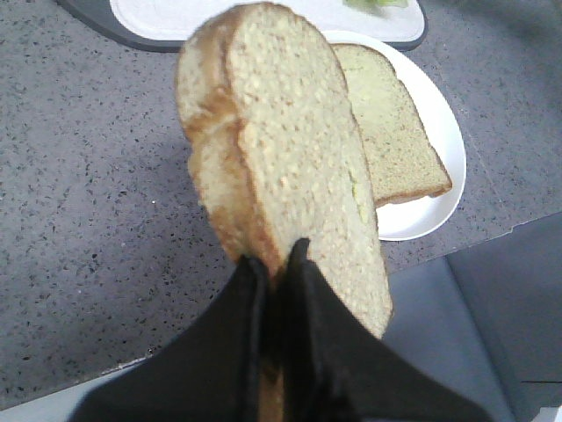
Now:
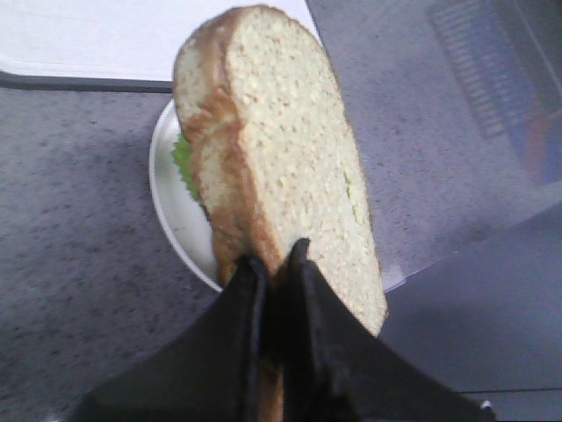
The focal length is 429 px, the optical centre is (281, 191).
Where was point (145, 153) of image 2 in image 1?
hidden
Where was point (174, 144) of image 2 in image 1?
hidden
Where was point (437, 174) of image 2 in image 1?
[549, 126]
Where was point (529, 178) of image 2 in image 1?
out of view
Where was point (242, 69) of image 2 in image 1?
moved
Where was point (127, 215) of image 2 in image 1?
hidden
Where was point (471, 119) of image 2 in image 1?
out of view
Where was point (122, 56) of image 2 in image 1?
hidden
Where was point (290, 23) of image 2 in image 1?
moved
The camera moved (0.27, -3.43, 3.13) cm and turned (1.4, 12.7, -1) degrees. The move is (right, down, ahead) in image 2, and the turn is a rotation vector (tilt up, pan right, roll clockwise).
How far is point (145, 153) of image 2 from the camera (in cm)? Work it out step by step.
Same point in image 1: hidden, so can't triangulate
Estimated depth: about 28.9 cm
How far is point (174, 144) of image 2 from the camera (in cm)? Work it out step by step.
Same point in image 1: hidden, so can't triangulate
Estimated depth: about 28.8 cm
